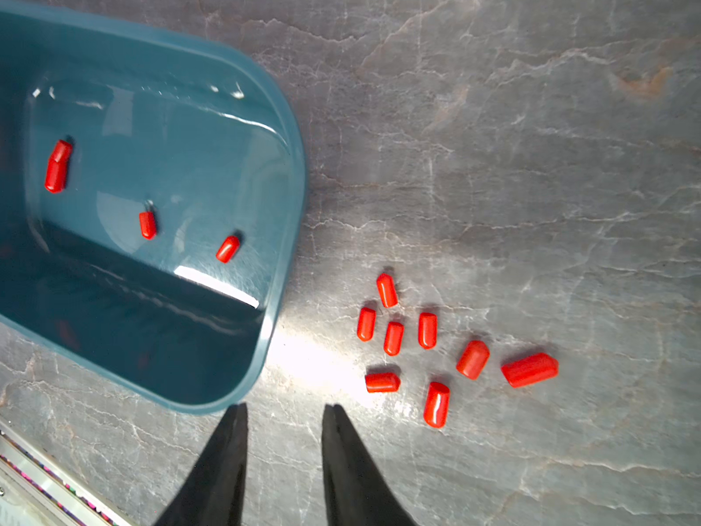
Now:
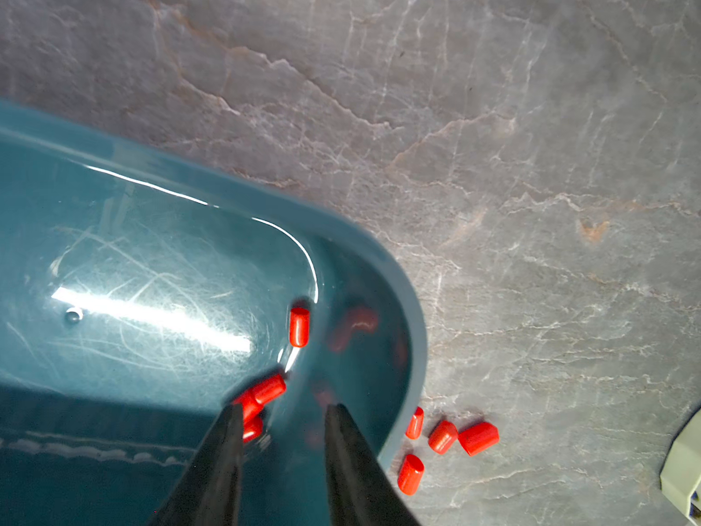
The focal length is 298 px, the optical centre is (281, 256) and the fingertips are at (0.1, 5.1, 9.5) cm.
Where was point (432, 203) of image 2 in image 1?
[406, 91]
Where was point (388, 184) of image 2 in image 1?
[360, 83]
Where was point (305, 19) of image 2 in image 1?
out of view
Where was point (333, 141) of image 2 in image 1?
[312, 61]
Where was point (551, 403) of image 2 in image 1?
[670, 347]
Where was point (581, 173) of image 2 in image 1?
[594, 22]
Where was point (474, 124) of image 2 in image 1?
[433, 13]
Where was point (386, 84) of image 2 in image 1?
[346, 9]
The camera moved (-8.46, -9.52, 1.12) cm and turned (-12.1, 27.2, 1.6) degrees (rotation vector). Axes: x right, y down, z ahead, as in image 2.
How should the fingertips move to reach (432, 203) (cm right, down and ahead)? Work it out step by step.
Match in image 1: (406, 91)
Lens distortion: small
Corrected for the turn = (406, 91) rotated by (12.1, -27.2, -1.6) degrees = (259, 13)
Parallax in y = 13 - 203 = -190 px
Pixels from centre = 13 - 256 = -243 px
Depth = (focal length × move down - pixels from centre × move ahead) / parallax = (298 × (-9.52) - (-243) × 1.12) / (-190) = (-2836.96 - (-272.16)) / (-190) = -2564.8 / (-190) = 13.5 cm
Right of the camera = (x - centre x) × depth / focal length = (432 - 281) × 13.5 / 298 = 6.8 cm
Down from the camera = (y - centre y) × depth / focal length = (203 - 256) × 13.5 / 298 = -2.4 cm
From the fingertips = (right, down, depth) - fingertips = (6.8, -2.4, 13.5) - (0.1, 5.1, 9.5) = (6.7, -7.5, 4.0) cm
Between the fingers? no
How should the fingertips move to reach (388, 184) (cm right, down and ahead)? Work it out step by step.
Match in image 1: (360, 83)
Lens distortion: small
Corrected for the turn = (360, 83) rotated by (12.1, -27.2, -1.6) degrees = (210, -13)
Parallax in y = -13 - 184 = -197 px
Pixels from centre = -13 - 256 = -269 px
Depth = (focal length × move down - pixels from centre × move ahead) / parallax = (298 × (-9.52) - (-269) × 1.12) / (-197) = (-2836.96 - (-301.28)) / (-197) = -2535.68 / (-197) = 12.9 cm
Right of the camera ≈ 4.7 cm
Down from the camera ≈ -2.9 cm
From the fingertips = (right, down, depth) - fingertips = (4.7, -2.9, 12.9) - (0.1, 5.1, 9.5) = (4.6, -8.0, 3.4) cm
Between the fingers? no
